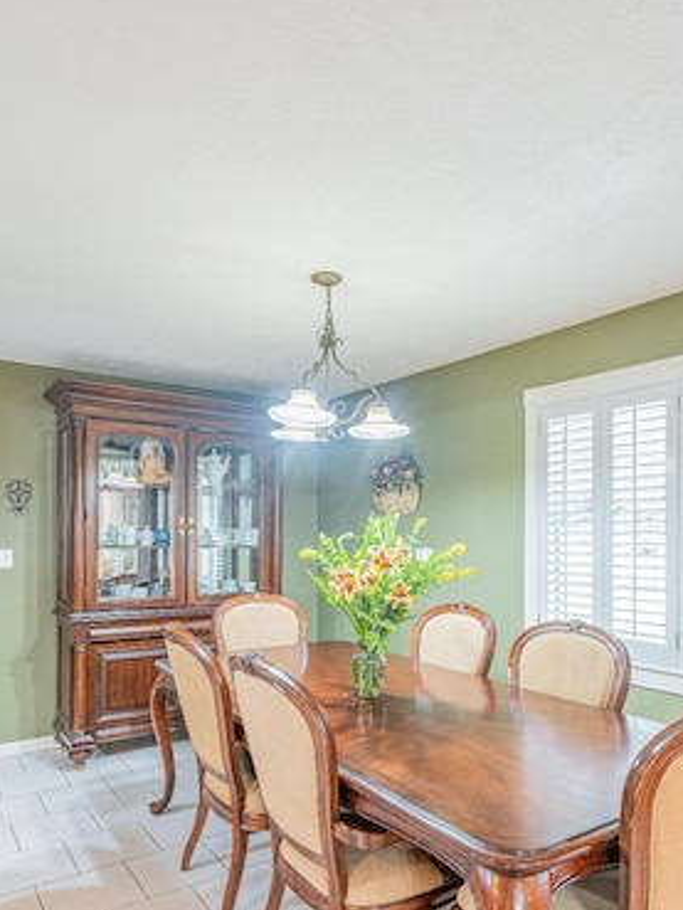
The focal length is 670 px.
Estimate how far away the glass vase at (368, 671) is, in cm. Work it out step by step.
Edge pixels: (369, 650), (367, 701)
True size ≈ 18.4 cm
Apparent size = √((369 − 367)² + (701 − 650)²) = 51 px
Distance from the camera = focal length × true size ÷ apparent size = 670 × 18.4 ÷ 51 = 241.7 cm
